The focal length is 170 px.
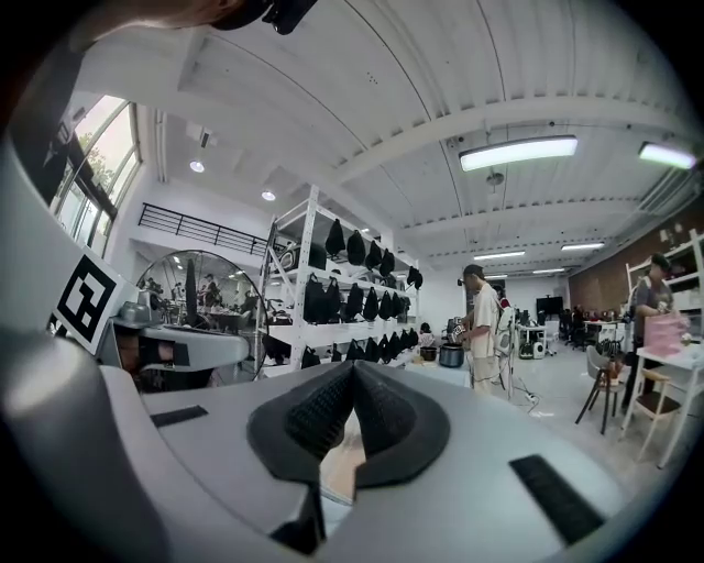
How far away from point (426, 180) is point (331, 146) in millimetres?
1313

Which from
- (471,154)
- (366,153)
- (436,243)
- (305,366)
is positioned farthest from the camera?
(436,243)

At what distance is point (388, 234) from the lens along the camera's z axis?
297.1 centimetres

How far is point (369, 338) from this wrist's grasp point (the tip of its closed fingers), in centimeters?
134.2

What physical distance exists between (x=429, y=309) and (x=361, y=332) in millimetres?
4749

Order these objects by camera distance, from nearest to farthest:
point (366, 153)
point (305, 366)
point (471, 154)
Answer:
point (305, 366) → point (471, 154) → point (366, 153)

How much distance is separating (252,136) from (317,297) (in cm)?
165.5

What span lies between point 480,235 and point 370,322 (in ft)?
11.44

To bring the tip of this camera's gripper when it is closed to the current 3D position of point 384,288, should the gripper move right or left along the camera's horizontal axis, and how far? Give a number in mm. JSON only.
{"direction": "right", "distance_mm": 297}

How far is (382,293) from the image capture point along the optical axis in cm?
160.8

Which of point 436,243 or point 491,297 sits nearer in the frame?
point 491,297

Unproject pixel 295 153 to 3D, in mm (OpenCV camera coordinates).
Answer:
(-646, -1352, 1481)

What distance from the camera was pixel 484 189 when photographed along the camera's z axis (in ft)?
6.14

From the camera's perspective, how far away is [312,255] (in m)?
1.15

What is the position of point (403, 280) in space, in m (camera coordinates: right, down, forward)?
(0.678, 0.036, 2.288)

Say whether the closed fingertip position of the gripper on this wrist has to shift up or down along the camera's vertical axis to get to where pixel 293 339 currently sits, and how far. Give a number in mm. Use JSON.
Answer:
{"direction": "down", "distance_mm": 281}

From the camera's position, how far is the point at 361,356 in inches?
44.80

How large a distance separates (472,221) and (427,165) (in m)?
1.54

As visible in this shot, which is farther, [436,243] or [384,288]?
[436,243]

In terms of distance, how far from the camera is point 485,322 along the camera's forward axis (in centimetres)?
117.3

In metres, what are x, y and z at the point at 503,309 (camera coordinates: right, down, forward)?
(1.314, 0.277, 1.168)

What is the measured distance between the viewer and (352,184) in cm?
216.7

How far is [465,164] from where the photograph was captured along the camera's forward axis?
1198 mm

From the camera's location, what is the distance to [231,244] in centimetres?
479.3

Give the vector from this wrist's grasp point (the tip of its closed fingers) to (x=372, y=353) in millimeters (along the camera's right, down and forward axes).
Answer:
(148, 564, 1178)

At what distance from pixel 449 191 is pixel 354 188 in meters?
1.41

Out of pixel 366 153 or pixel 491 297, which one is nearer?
pixel 491 297
